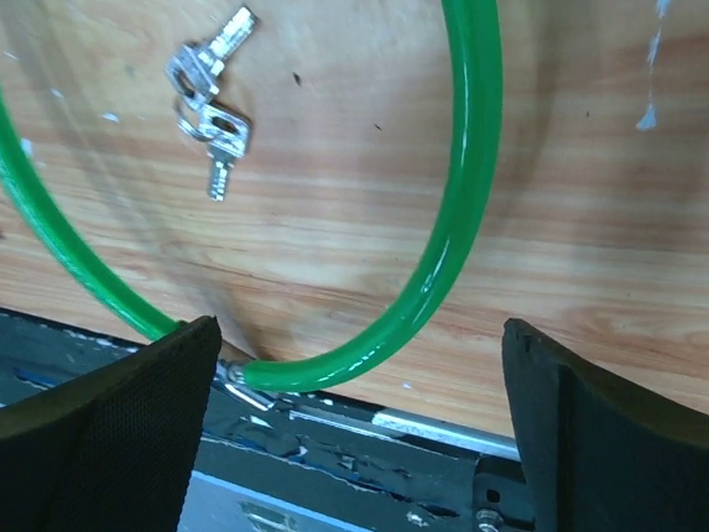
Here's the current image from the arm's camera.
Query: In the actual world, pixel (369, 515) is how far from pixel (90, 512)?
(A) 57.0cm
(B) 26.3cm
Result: B
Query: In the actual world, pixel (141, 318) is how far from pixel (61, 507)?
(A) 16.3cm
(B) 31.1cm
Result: A
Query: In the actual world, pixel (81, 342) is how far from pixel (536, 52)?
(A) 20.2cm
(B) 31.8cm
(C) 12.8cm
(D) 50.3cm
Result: B
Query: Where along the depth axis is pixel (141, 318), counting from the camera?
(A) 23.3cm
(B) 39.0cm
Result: A
